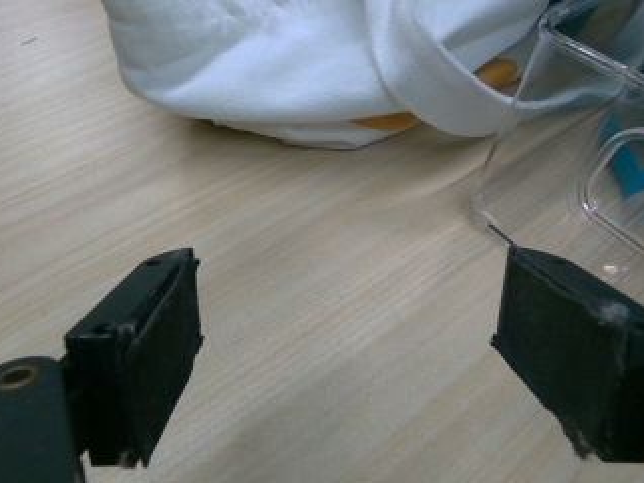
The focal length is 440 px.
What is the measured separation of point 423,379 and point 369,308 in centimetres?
3.0

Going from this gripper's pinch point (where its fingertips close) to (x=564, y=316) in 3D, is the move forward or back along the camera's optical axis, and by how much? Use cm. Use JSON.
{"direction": "back", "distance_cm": 3.7}

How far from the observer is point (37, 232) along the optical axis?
6.74 inches

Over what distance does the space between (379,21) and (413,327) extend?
114 millimetres

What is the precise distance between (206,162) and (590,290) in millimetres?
163

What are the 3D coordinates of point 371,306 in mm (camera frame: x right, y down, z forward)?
(17, 23, 156)

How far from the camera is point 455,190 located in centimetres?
19.1

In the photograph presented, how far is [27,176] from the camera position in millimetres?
189

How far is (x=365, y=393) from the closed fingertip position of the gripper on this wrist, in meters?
0.047

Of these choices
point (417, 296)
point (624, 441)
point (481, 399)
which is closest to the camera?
point (624, 441)

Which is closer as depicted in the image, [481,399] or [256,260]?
[481,399]

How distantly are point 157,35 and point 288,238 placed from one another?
0.091 metres

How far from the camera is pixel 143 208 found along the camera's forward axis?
180mm

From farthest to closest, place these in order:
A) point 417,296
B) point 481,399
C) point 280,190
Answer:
point 280,190, point 417,296, point 481,399

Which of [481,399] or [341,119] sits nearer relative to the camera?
[481,399]

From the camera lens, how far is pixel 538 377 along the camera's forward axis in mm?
85

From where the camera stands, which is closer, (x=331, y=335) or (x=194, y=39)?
(x=331, y=335)

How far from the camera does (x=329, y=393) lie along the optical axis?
0.449 ft

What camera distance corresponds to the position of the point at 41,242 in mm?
168

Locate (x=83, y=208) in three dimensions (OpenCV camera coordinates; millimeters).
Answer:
(-99, -14, 179)

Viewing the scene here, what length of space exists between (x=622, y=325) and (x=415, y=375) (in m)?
0.082

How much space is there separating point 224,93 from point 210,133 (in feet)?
0.132

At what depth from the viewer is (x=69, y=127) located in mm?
209

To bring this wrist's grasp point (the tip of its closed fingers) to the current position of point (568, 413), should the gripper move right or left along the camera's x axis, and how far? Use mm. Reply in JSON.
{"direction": "right", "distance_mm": 35}

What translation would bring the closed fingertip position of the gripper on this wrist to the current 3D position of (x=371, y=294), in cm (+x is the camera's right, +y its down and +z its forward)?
(1.0, 1.2, 4.5)

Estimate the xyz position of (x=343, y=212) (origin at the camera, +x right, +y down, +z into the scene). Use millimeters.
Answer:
(9, -12, 182)

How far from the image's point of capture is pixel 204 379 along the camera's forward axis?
5.46 inches
